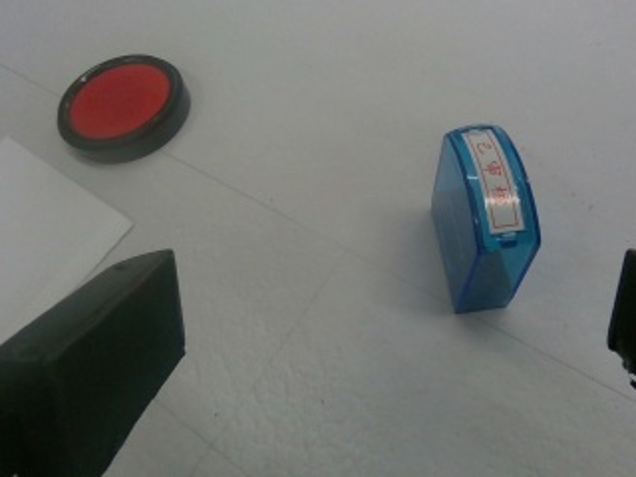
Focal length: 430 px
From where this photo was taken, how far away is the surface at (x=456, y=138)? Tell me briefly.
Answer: It's roughly 13.8 centimetres from the lens.
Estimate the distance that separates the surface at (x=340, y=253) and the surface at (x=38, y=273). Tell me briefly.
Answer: 14.2 centimetres
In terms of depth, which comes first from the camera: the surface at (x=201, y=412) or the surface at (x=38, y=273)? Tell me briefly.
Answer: The surface at (x=201, y=412), I think.
